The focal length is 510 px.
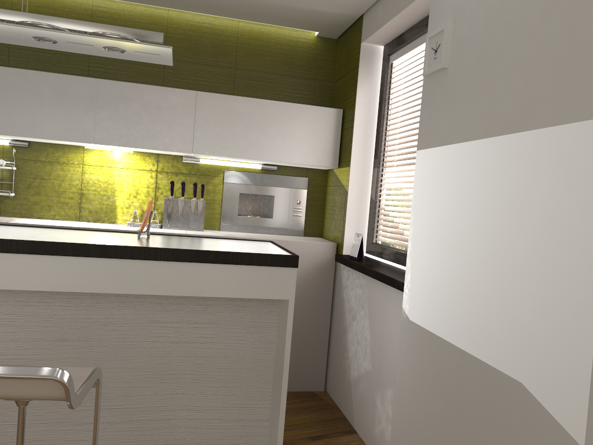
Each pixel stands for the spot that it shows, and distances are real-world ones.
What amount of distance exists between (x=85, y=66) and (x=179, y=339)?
2330mm

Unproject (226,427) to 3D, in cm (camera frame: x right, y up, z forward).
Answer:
(-33, -97, 242)

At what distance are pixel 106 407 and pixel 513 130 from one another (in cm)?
202

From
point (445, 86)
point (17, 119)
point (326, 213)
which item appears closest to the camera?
point (445, 86)

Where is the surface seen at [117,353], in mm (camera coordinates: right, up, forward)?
(-797, -582, 2290)

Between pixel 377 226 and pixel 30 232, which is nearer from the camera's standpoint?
pixel 30 232

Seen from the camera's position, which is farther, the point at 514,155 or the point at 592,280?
the point at 514,155

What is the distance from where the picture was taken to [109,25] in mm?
2271

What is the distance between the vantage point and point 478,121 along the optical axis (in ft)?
6.14

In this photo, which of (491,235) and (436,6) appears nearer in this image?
(491,235)

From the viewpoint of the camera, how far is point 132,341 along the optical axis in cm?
230

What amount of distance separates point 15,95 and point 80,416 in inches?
83.7

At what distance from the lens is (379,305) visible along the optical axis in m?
2.91

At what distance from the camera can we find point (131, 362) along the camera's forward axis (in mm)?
2306

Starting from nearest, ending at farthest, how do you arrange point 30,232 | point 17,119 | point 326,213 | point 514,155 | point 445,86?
point 514,155 → point 445,86 → point 30,232 → point 17,119 → point 326,213

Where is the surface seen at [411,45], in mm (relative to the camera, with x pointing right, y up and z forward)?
(705, 1085, 3150)

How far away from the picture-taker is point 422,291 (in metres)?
2.19

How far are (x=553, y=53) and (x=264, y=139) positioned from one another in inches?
93.1

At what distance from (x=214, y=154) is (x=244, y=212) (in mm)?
582

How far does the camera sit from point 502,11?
1.77 metres

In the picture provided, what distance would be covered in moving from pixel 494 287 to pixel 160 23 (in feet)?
10.3

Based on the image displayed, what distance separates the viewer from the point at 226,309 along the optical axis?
2.39 metres

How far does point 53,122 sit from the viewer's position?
3.34 m
